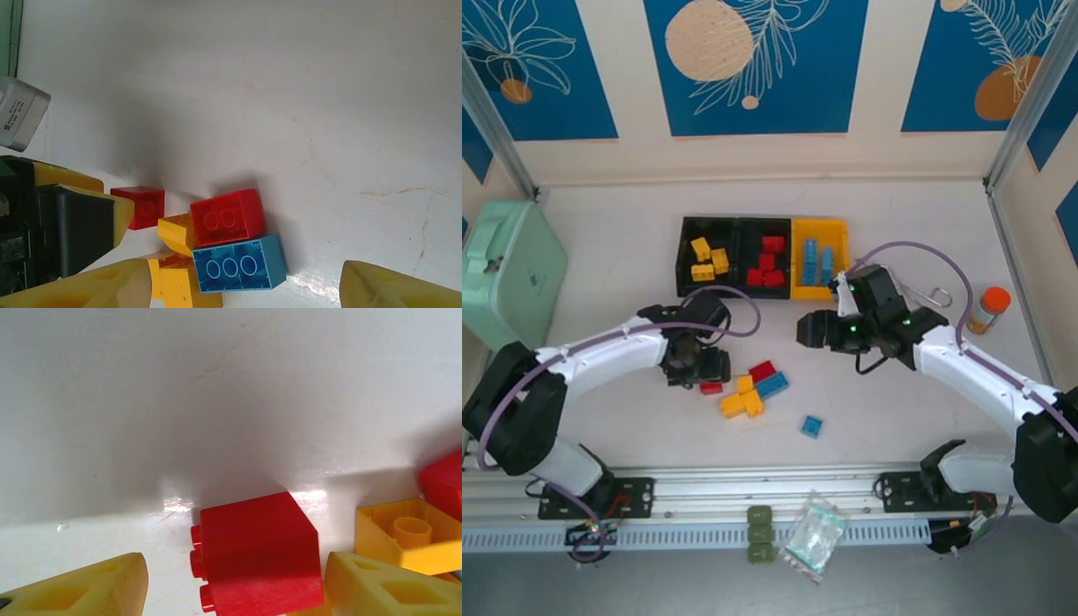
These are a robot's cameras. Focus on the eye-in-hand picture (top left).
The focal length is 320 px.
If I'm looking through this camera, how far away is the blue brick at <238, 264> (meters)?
0.214

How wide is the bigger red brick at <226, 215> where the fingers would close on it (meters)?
0.032

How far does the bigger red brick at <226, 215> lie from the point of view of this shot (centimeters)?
22.2

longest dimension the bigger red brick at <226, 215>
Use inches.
2.1

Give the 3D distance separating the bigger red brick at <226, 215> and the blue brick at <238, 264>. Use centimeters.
3.3

